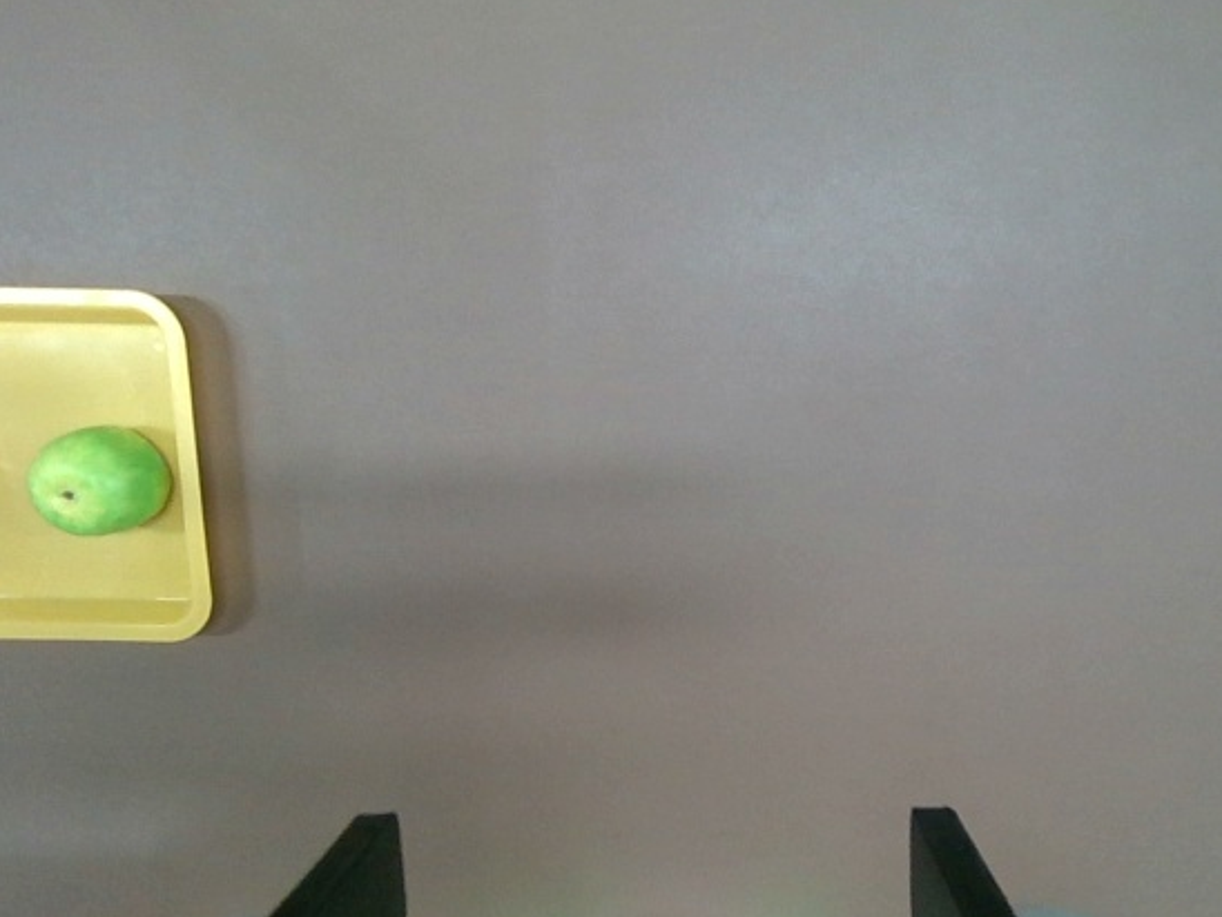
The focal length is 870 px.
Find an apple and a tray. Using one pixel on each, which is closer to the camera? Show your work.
Apple: at (97, 480), depth ≈ 60.4 cm
Tray: at (97, 603), depth ≈ 68.7 cm
Comparison: 60.4 < 68.7
Answer: apple
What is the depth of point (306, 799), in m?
0.723
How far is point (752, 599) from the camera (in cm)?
67.9
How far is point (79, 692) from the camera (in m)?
0.708
